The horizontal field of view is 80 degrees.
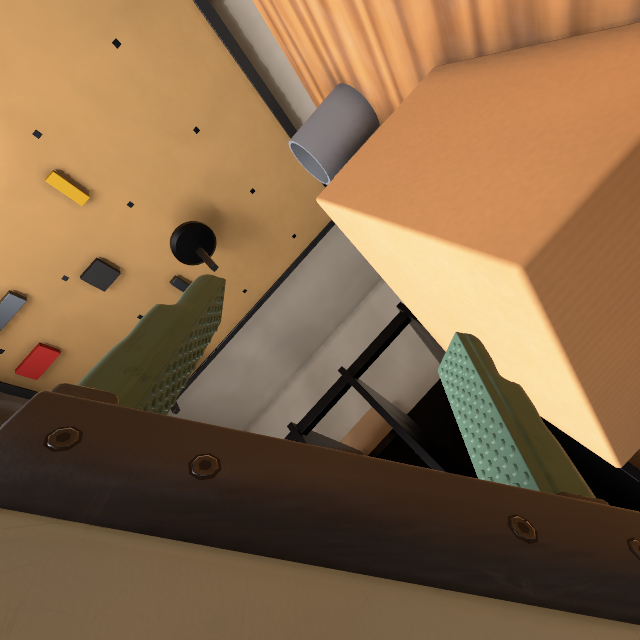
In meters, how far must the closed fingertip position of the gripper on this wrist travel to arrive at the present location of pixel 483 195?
0.194

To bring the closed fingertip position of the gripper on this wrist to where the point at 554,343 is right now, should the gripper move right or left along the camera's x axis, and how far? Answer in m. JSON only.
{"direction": "right", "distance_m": 0.164}

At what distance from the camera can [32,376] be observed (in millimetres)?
1855

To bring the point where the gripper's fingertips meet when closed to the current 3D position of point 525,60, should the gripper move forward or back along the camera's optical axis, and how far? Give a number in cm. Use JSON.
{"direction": "forward", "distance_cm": 19.1}

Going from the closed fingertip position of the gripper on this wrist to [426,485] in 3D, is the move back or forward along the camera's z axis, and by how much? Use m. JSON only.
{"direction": "back", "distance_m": 0.089}

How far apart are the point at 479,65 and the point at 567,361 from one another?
1.022ft

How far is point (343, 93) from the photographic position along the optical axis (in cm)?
64.7

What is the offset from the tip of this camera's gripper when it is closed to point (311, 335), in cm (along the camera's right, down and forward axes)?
(-7.3, 11.9, 283.6)

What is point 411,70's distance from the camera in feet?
1.653

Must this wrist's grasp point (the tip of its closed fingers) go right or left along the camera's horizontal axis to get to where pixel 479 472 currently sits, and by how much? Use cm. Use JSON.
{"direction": "right", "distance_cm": 4.0}

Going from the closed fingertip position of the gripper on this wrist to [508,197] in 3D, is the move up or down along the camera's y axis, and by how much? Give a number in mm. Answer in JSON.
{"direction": "up", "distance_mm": 87}

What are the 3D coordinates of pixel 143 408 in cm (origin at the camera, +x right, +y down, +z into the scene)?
(-4.0, 2.0, 8.6)

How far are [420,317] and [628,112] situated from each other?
0.375 m

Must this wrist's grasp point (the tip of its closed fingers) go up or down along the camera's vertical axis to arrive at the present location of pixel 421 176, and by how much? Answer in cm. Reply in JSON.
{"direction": "up", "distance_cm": 13.3}

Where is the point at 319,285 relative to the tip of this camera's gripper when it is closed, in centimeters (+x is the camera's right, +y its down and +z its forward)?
(-1.0, -25.2, 260.0)

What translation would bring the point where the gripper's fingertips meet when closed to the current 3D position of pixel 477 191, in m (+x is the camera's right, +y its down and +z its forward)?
(0.112, -0.099, 0.134)

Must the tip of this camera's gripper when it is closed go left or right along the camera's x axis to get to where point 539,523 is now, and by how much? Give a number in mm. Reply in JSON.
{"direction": "right", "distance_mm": 29}

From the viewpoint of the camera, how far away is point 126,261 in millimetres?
1849

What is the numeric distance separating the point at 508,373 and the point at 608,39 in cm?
32.5

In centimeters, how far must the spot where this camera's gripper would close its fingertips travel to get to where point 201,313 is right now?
5.5
